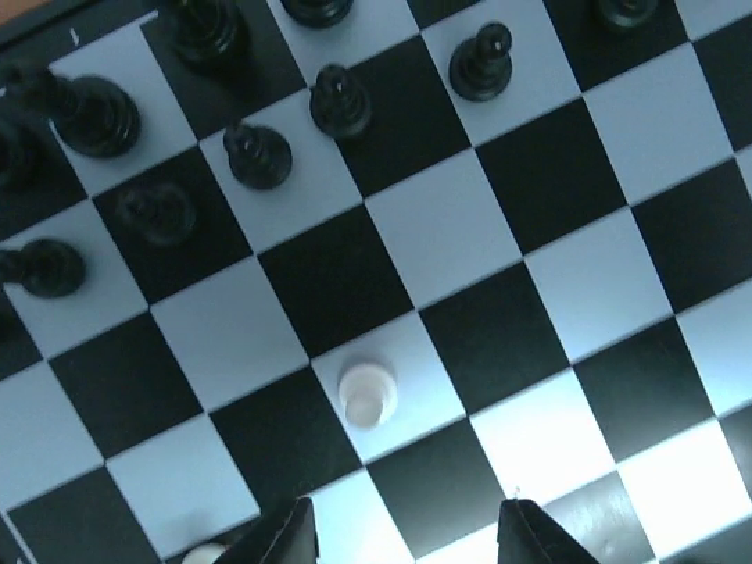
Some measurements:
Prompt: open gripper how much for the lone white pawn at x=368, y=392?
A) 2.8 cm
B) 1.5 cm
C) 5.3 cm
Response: B) 1.5 cm

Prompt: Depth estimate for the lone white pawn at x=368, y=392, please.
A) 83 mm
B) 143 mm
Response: B) 143 mm

